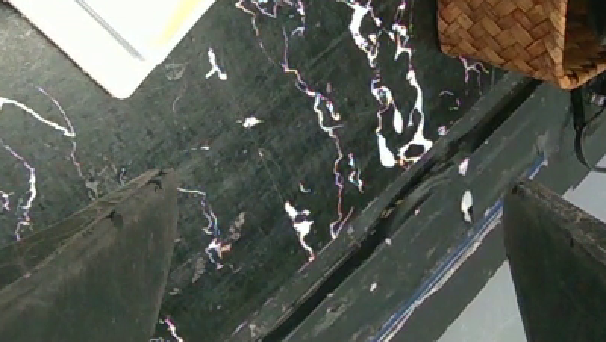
Is pixel 490,259 less than 700 mm out from the lens? Return JSON.

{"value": true}

I need to know: is pixel 382,277 over 200 mm from the camera? Return JSON.

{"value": true}

Which has more distance from the camera: pixel 3,94 or pixel 179,320? Return JSON.

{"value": "pixel 179,320"}

What's the distance from my viewpoint to pixel 453,109 in millimeters? Return JSON.

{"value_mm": 392}

How far does pixel 206,295 lie from the point of view of this shot in millimeters? Return JSON.

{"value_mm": 320}

What's the depth of pixel 318,108 in this frame in millimeters? Return JSON.

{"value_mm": 321}

